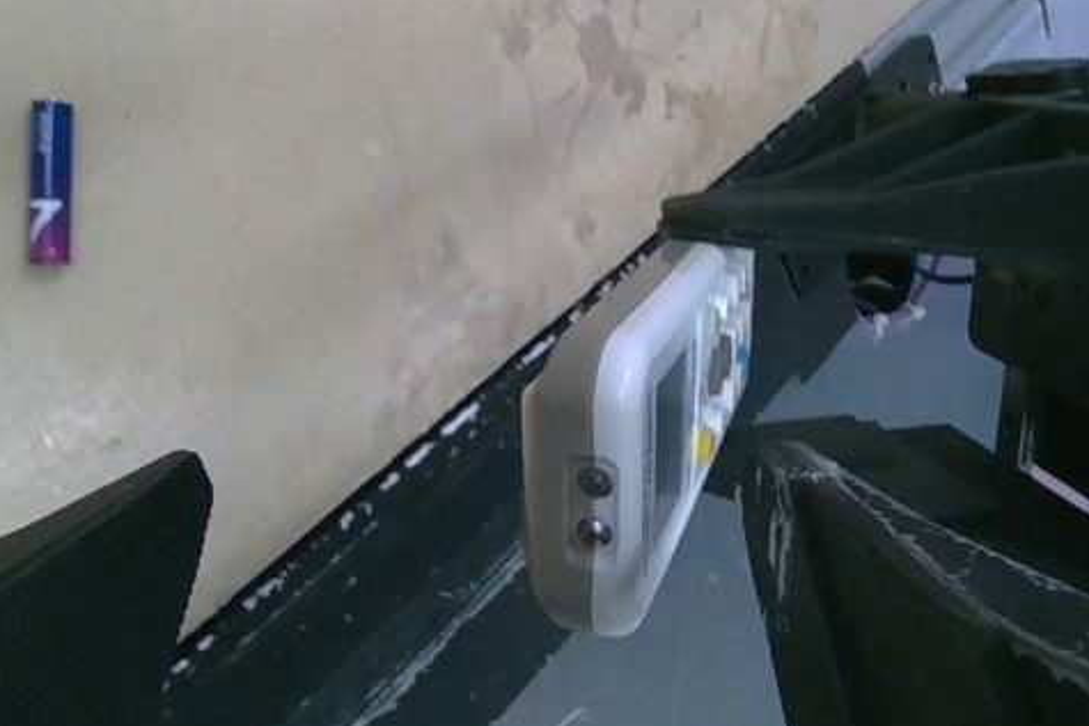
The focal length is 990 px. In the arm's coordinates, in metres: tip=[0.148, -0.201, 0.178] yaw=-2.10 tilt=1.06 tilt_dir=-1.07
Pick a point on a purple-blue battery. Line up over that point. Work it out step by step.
Purple-blue battery: at (51, 182)
Where the gripper would land: (487, 454)
Gap right in the image ≈ -0.014 m
Gap up in the image ≈ 0.052 m
Image right, in the arm's axes = (cos(yaw), sin(yaw)) = (cos(-2.10), sin(-2.10)) = (-0.505, -0.863)
Image up, in the arm's axes = (-sin(yaw), cos(yaw)) = (0.863, -0.505)
Move = gap right × image right + gap up × image up = -0.014 × (-0.505, -0.863) + 0.052 × (0.863, -0.505) = (0.052, -0.014) m
Goal = tip + move = (0.148, -0.201) + (0.052, -0.014) = (0.200, -0.215) m
Distance to move = √(0.052² + (-0.014)²) = 0.054 m
Lined up to begin with (within 0.02 m)? 0.054 ≥ 0.02, so no
